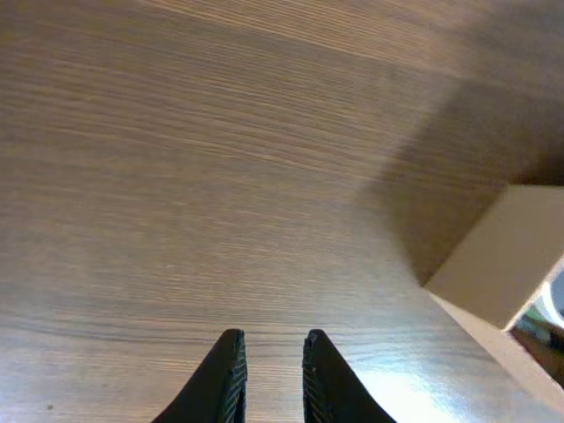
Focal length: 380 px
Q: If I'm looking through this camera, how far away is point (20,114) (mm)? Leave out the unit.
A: 283
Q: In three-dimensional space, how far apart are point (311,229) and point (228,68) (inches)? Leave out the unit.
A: 6.0
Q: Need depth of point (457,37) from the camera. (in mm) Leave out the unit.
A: 347
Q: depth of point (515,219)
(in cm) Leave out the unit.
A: 32.7
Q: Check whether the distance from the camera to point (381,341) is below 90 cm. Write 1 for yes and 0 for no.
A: 1
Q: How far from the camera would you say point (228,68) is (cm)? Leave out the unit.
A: 31.0
